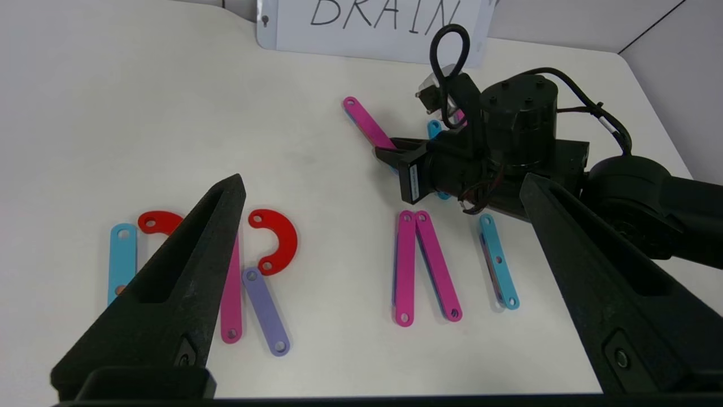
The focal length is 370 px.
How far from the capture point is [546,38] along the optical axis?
678 millimetres

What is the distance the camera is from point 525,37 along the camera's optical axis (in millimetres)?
661

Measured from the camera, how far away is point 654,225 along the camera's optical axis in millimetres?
274

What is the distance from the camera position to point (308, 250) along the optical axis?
0.38 m

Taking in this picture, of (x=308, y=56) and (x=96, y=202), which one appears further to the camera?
(x=308, y=56)

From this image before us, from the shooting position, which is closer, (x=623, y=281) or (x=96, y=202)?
(x=623, y=281)

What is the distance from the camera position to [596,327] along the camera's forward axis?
0.09m

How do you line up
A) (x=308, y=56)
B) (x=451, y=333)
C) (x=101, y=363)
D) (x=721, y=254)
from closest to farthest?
(x=101, y=363), (x=721, y=254), (x=451, y=333), (x=308, y=56)

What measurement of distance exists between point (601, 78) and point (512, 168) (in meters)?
0.55

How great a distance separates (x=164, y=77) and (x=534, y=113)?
0.38 m

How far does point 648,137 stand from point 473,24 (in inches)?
16.22

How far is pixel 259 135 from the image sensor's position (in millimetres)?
416

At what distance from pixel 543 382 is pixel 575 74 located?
0.55 metres

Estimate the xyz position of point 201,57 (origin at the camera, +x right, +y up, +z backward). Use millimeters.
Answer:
(-187, 172, -433)

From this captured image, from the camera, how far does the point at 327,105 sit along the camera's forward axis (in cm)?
46.4

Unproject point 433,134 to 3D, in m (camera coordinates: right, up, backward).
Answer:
(0.102, 0.090, -0.495)

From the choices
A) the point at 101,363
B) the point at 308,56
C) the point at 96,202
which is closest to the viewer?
the point at 101,363

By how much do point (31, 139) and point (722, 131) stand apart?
1.00m

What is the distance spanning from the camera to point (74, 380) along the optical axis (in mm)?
61

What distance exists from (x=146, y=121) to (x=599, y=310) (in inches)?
16.59

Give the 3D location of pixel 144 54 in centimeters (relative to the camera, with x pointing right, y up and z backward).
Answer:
(-24.3, 16.6, -41.1)

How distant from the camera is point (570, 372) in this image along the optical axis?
16.63 inches

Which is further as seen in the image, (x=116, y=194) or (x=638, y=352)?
(x=116, y=194)
